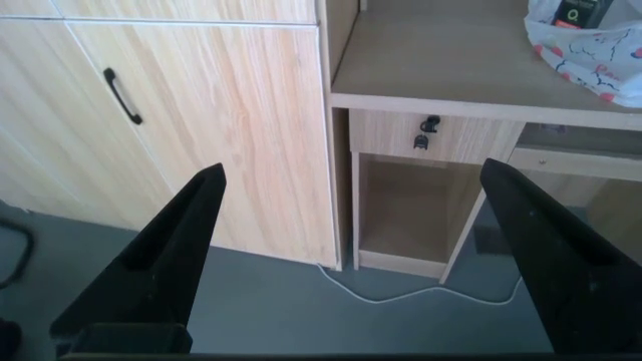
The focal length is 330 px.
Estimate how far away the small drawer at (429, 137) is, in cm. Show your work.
Actual span ≈ 27.6 cm
Endpoints: (350, 131), (513, 144)
Span in the image = sqrt((513 - 350)^2 + (144 - 131)^2) = 164 px
Distance = focal length * actual span / span in the image = 330 * 27.6 / 164 = 55.5 cm
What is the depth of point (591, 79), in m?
0.491
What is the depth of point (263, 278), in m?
1.052
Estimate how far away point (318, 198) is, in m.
0.752
